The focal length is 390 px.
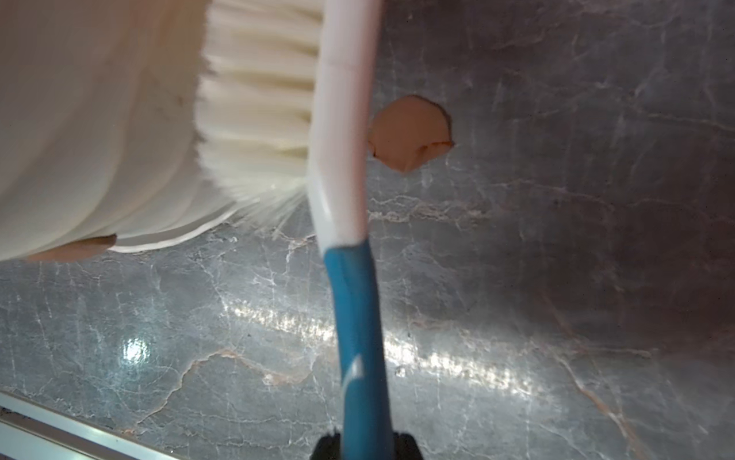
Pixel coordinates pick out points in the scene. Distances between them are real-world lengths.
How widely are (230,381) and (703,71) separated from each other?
0.237 meters

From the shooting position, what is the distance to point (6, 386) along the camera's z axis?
0.231 m

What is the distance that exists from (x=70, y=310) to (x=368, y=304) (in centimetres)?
22.3

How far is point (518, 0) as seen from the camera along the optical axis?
0.511ft

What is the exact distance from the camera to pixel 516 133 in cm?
15.9

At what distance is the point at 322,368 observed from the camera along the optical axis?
185 millimetres

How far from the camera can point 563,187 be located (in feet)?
0.517

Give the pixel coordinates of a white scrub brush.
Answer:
(348, 48)

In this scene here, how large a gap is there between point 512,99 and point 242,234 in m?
0.134

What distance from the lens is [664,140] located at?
149 mm

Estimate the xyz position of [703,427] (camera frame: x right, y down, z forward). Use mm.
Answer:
(133, 73, 153)

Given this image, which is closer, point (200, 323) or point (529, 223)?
point (529, 223)

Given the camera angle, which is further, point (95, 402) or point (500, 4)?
point (95, 402)

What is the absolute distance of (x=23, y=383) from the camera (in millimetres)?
228

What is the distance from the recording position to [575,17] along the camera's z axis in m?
0.152

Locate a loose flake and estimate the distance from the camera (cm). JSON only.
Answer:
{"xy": [411, 132], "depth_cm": 16.8}

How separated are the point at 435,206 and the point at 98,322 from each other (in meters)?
0.193

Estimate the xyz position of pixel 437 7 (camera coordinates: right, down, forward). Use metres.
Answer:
(0.029, -0.085, 0.162)

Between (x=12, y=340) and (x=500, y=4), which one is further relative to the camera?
(x=12, y=340)
